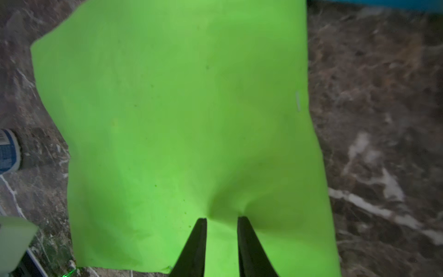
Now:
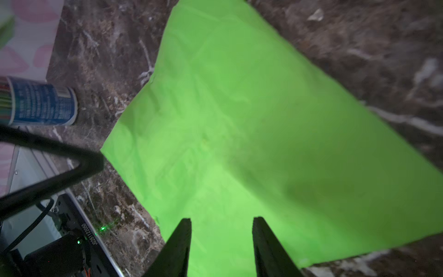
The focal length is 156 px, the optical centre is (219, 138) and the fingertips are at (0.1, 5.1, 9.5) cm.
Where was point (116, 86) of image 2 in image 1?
[57, 133]
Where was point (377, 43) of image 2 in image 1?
[312, 112]
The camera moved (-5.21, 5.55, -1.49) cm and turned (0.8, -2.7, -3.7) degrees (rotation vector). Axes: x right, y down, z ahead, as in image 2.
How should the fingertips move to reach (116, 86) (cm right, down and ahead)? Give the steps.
In image 1: (57, 133)
Lens distortion: small
With the camera's turn undone = (57, 133) rotated by (-0.8, 2.7, 3.7) degrees = (72, 126)
Disparity in x = 72 - 116 = -44 px
Pixels from centre = 72 - 219 = -147 px
Depth = (focal length × move right - pixels from centre × move ahead) / disparity = (156 × (-5.21) - (-147) × (-1.49)) / (-44) = (-812.76 - 219.03) / (-44) = -1031.79 / (-44) = 23.4 cm
Right of the camera ≈ -15.4 cm
Down from the camera ≈ -7.3 cm
Offset = (right, down, depth) - fingertips = (-15.4, -7.3, 23.4) - (0.1, 5.1, 9.5) = (-15.5, -12.4, 13.9) cm
Is that point where the fingertips would close? no
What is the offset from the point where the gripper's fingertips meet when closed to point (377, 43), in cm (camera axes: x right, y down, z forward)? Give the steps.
In image 1: (312, 112)
Lens distortion: small
With the camera's turn undone = (312, 112) rotated by (-0.8, 2.7, 3.7) degrees = (324, 120)
Disparity in y = 120 - 43 = 77 px
Pixels from centre = 120 - 138 = -18 px
Depth = (focal length × move down - pixels from centre × move ahead) / disparity = (156 × 5.55 - (-18) × (-1.49)) / 77 = (865.8 - 26.82) / 77 = 838.98 / 77 = 10.9 cm
Right of the camera ≈ 11.1 cm
Down from the camera ≈ -6.2 cm
Offset = (right, down, depth) - fingertips = (11.1, -6.2, 10.9) - (0.1, 5.1, 9.5) = (11.0, -11.3, 1.4) cm
Is that point where the fingertips would close? no
